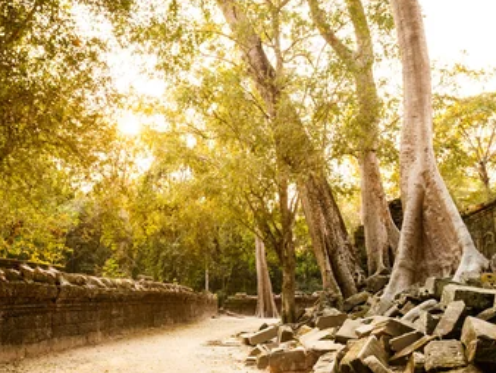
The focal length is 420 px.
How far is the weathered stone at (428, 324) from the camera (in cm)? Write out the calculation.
Endpoints: (412, 323), (437, 323)
Actual size ≈ 27.1 cm
Apparent size = 437 − 412 = 25 px
Depth = focal length × actual size / apparent size = 420 × 27.1 / 25 = 455.3 cm
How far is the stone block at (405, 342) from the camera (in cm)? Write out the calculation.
Endpoints: (388, 349), (422, 333)
Actual size ≈ 41.0 cm
Apparent size = √((422 − 388)² + (349 − 333)²) = 38 px
Depth = focal length × actual size / apparent size = 420 × 41.0 / 38 = 453.2 cm
